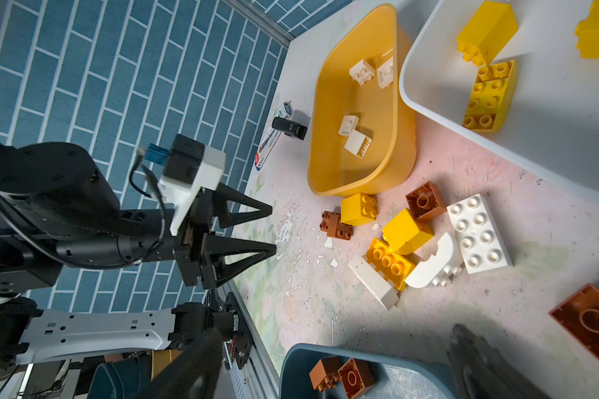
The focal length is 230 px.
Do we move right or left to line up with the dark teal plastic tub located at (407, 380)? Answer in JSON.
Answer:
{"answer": "right"}
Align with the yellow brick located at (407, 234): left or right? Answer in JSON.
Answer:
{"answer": "right"}
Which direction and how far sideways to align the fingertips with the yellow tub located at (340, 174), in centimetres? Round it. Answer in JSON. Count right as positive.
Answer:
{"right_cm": 2}
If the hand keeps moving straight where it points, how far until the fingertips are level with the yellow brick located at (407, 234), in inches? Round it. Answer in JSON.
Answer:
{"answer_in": 6}
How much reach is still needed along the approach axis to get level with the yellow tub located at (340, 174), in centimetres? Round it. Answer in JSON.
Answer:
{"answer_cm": 31}
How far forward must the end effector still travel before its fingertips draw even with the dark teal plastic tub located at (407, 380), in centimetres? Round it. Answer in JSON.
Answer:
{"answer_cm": 8}
